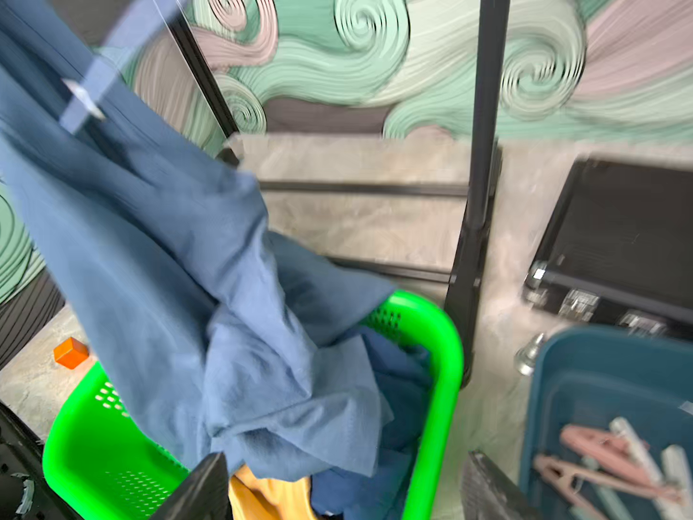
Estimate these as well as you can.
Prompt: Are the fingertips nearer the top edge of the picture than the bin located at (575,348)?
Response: no

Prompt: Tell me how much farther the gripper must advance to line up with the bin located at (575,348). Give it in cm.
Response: 18.2

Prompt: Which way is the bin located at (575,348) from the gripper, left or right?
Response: right

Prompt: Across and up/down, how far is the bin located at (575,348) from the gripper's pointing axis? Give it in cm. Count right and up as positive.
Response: 21.8, -9.4

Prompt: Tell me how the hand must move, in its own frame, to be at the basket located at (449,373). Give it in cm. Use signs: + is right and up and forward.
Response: 9.0, -9.1, 14.5

